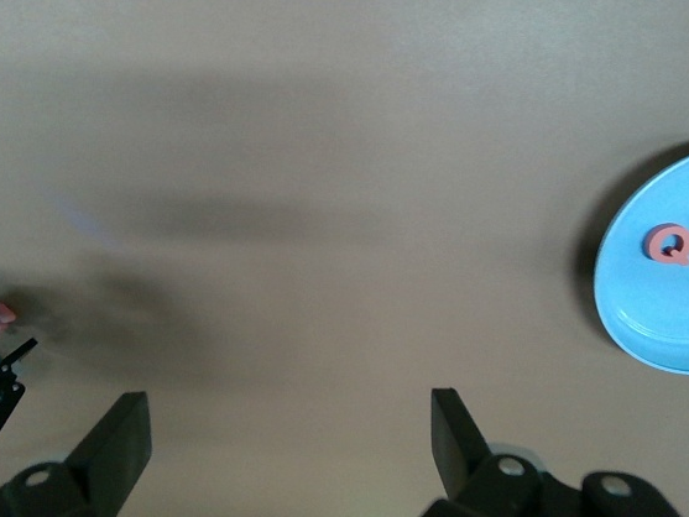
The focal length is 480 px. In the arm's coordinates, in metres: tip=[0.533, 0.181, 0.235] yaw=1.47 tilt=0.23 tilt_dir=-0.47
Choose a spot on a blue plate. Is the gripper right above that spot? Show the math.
Blue plate: pixel (657, 264)
Spot straight below the gripper: (330, 200)
Offset right in the image ≈ 0.265 m
Offset up in the image ≈ -0.051 m
Image right, in the arm's axes = (cos(yaw), sin(yaw)) = (cos(1.47), sin(1.47)) = (0.101, 0.995)
Image up, in the arm's axes = (-sin(yaw), cos(yaw)) = (-0.995, 0.101)
Move = offset right × image right + offset up × image up = 0.265 × (0.101, 0.995) + (-0.051) × (-0.995, 0.101) = (0.078, 0.259) m
Goal = tip + move = (0.533, 0.181) + (0.078, 0.259) = (0.611, 0.440) m
Length of the move = √(0.078² + 0.259²) = 0.270 m
Lined up (within 0.02 m)? 0.270 ≥ 0.02, so no
